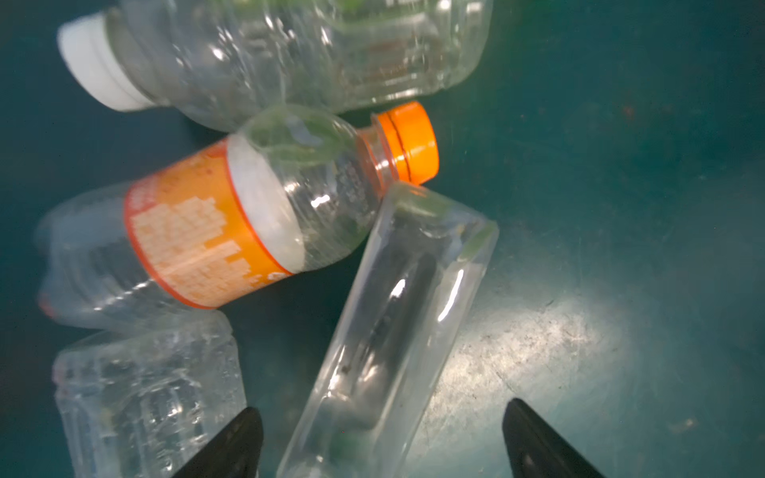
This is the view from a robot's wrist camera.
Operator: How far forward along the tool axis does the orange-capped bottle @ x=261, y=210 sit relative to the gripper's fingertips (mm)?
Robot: 27 mm
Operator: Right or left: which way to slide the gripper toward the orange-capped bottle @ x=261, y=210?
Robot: Left
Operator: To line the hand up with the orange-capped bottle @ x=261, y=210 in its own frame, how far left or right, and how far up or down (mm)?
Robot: Left: 38 mm, up: 62 mm
